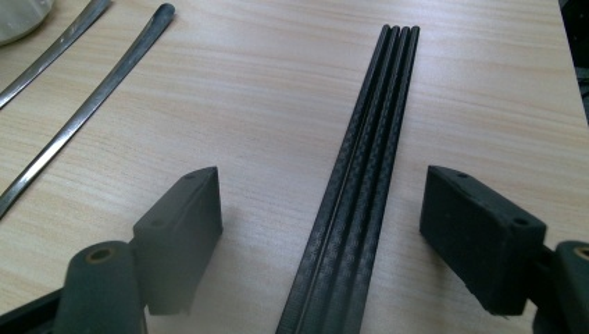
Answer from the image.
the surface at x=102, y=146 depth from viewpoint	4.9 in
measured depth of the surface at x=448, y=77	5.5 in
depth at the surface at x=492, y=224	2.5 in
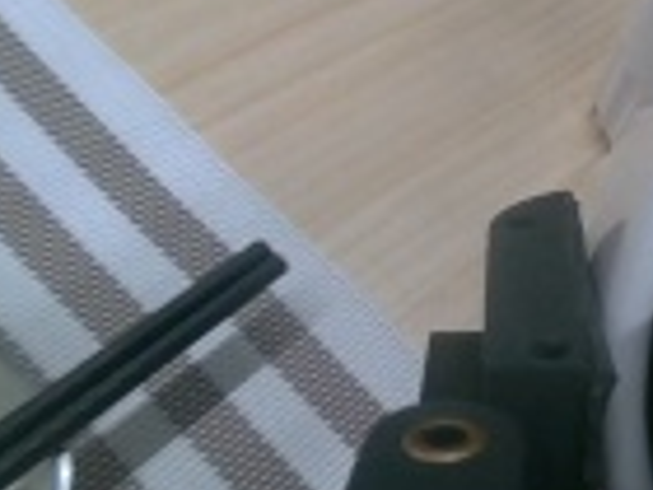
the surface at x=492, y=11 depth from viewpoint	11.2 in
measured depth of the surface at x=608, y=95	9.8 in
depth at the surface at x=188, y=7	10.6 in
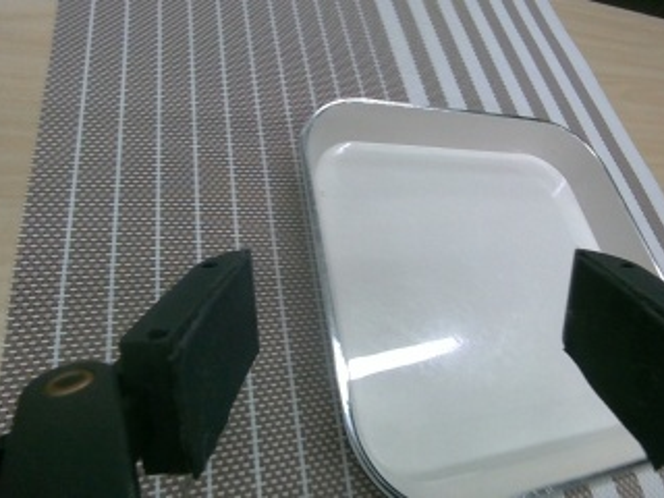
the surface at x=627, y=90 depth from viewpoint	11.4 in
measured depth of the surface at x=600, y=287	3.1 in
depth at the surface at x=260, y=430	5.2 in
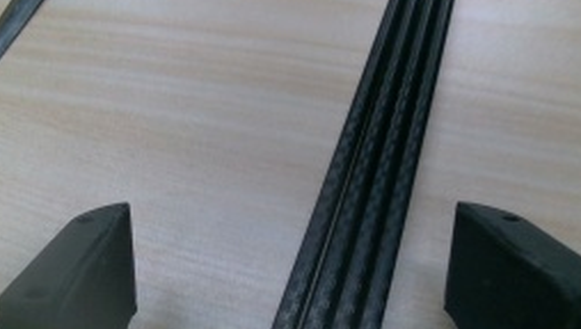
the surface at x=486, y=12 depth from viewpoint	6.3 in
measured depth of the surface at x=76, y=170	5.1 in
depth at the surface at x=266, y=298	4.4 in
